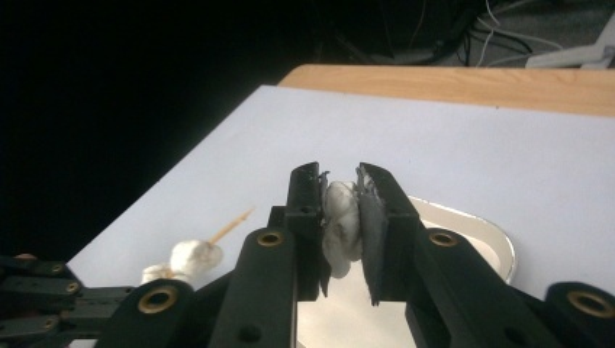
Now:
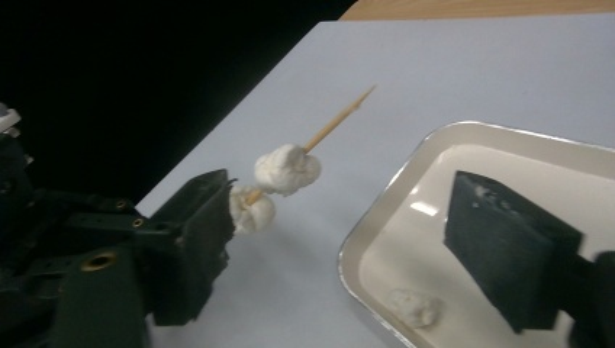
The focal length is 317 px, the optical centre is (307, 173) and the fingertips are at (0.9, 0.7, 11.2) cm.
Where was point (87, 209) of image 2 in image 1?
[23, 273]
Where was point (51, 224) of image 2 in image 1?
out of view
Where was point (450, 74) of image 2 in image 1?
[360, 142]
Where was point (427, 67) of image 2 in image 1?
[343, 135]
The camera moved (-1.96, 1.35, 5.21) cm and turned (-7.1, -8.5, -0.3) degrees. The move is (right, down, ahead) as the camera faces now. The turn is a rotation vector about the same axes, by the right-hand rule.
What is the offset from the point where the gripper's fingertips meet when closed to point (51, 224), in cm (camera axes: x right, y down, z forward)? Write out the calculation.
Same point in image 1: out of view, so can't triangulate
Depth by eye ≈ 16.2 cm
Right of the camera = (x − centre x) × depth / focal length = (51 − 307) × 16.2 / 317 = -13.1 cm
Down from the camera = (y − centre y) × depth / focal length = (224 − 173) × 16.2 / 317 = 2.6 cm
From the fingertips = (right, down, depth) − fingertips = (-13.1, 2.6, 16.2) − (0.9, 0.7, 11.2) = (-14.0, 1.9, 5.0) cm
Would closing now pinch that exact spot? no
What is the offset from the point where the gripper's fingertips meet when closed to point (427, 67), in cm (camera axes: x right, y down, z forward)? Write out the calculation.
Same point in image 1: (343, 135)
Lens distortion: small
Without the rotation = (343, 135) rotated by (7.1, 8.5, 0.3) degrees = (394, 93)
Disparity in x = 394 − 427 = -33 px
Pixels from centre = 394 − 307 = 87 px
Depth = (focal length × move right − pixels from centre × move ahead) / disparity = (317 × (-1.96) − 87 × 5.21) / (-33) = (-621.32 − 453.27) / (-33) = -1074.59 / (-33) = 32.6 cm
Right of the camera ≈ 12.5 cm
Down from the camera ≈ -11.1 cm
From the fingertips = (right, down, depth) − fingertips = (12.5, -11.1, 32.6) − (0.9, 0.7, 11.2) = (11.6, -11.8, 21.4) cm
Would closing now pinch that exact spot? no
